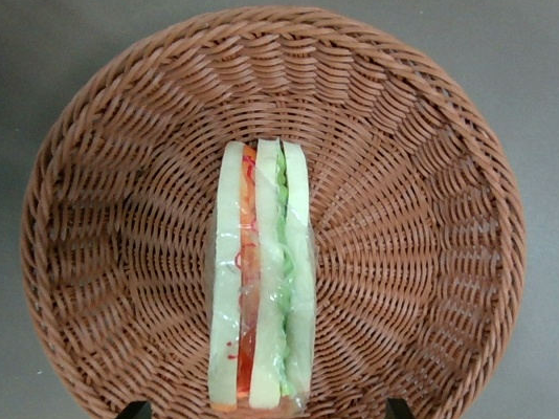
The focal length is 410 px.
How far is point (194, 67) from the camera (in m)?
0.224
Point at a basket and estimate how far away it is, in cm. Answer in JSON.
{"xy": [417, 211], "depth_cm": 27.5}
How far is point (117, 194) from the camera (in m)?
0.260
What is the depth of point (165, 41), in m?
0.209
